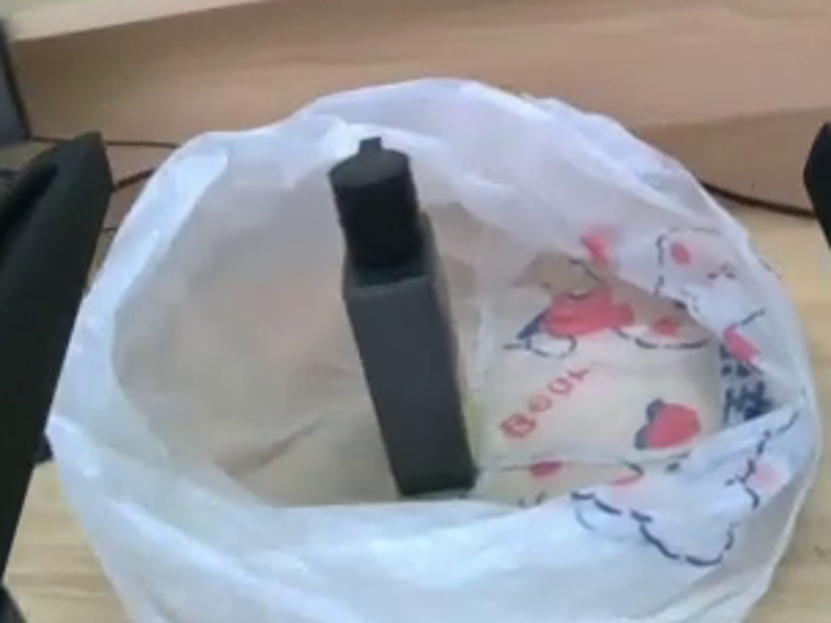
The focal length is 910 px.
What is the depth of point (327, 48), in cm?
65.4
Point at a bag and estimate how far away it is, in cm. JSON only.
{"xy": [637, 369], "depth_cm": 41.5}
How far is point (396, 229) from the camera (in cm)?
34.4
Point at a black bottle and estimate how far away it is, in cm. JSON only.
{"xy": [393, 289], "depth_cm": 33.8}
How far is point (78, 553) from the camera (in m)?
0.383
